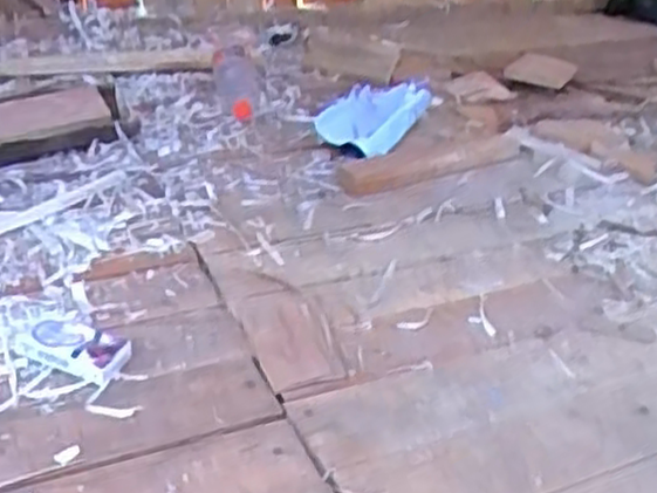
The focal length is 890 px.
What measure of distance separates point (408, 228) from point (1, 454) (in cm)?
55.6

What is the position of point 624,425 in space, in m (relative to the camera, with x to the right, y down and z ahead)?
(0.280, 0.169, 0.832)

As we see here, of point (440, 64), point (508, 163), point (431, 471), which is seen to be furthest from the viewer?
point (440, 64)

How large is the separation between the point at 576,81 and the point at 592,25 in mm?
326

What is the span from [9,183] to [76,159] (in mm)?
92

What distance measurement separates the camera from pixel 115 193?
1073 millimetres

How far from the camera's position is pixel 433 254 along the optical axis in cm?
105.4

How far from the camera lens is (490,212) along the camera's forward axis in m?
1.138

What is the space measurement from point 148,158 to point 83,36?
1.241ft

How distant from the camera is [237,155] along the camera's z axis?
3.927ft

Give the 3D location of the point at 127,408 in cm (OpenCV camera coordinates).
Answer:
(-17.9, 14.4, 79.3)

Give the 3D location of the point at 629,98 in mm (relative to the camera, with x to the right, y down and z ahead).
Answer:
(502, -246, 1468)

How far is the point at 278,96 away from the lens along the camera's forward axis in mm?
1335

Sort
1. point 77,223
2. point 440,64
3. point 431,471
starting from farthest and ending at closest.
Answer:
point 440,64
point 77,223
point 431,471

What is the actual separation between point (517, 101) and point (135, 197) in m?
0.651

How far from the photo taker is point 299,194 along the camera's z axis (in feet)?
3.700

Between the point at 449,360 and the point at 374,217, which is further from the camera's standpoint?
the point at 374,217

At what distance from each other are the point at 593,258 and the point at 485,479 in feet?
1.304

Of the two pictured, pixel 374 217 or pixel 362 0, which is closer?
pixel 374 217

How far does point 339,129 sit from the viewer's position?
1.264 m

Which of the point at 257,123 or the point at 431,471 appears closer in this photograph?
the point at 431,471

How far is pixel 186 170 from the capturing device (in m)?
1.166

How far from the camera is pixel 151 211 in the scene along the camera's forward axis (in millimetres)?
1063
